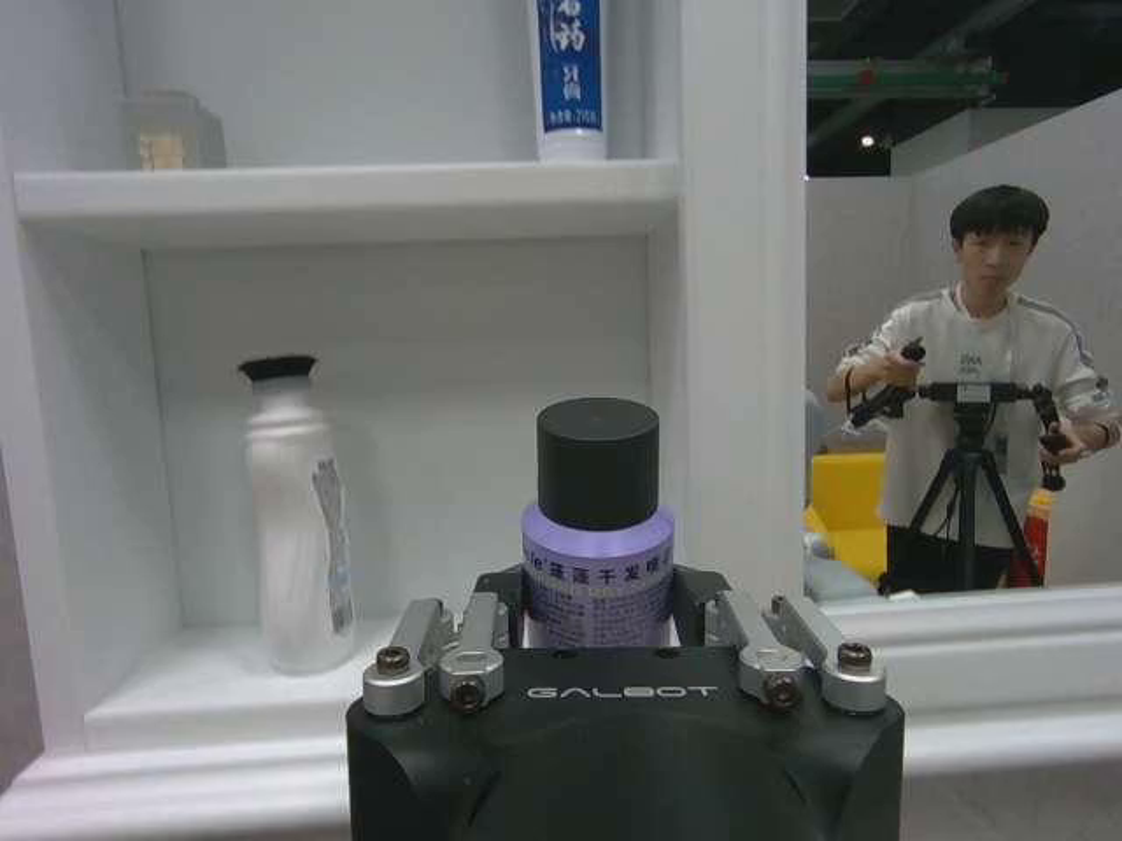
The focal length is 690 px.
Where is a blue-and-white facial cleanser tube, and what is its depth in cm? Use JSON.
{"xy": [570, 69], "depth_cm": 31.7}
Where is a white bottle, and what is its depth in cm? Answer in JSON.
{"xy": [297, 515], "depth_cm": 31.5}
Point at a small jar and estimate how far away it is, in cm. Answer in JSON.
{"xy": [169, 132], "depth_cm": 30.1}
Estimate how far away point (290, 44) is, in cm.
33.8
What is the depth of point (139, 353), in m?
0.348
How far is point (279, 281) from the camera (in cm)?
36.6
